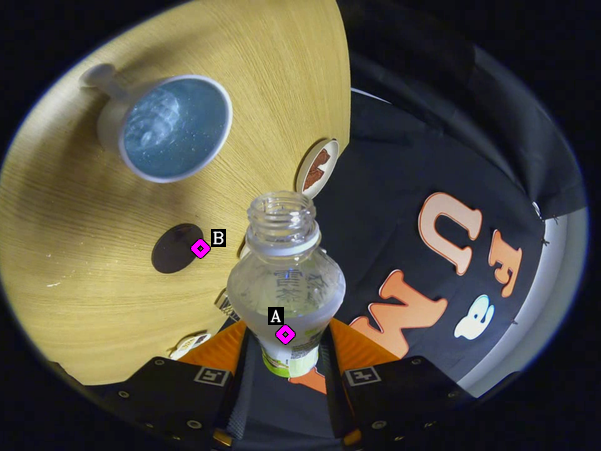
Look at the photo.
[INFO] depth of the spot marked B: 35.1 cm
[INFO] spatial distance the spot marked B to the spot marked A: 32.2 cm
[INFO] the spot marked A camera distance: 8.6 cm
